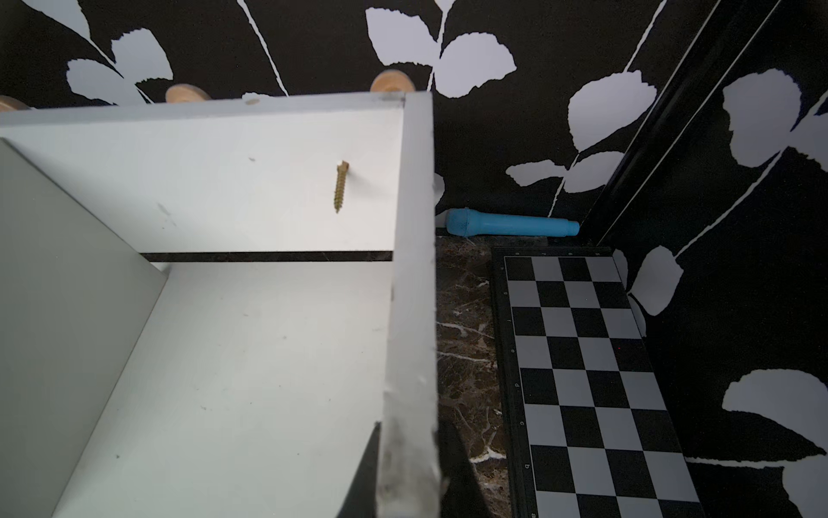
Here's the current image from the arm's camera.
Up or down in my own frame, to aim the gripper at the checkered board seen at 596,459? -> down
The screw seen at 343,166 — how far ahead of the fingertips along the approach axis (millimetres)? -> ~75 mm
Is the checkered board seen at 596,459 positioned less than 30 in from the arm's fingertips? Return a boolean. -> true
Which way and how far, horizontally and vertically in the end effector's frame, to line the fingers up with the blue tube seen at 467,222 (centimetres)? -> right by 9.0 cm, then down by 7.2 cm
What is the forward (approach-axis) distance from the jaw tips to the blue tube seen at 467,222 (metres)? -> ~0.412 m
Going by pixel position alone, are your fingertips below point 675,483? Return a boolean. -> false
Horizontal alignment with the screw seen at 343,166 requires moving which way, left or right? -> left
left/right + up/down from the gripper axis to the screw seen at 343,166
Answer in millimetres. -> left by 36 mm, then up by 66 mm
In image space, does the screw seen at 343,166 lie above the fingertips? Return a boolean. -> true
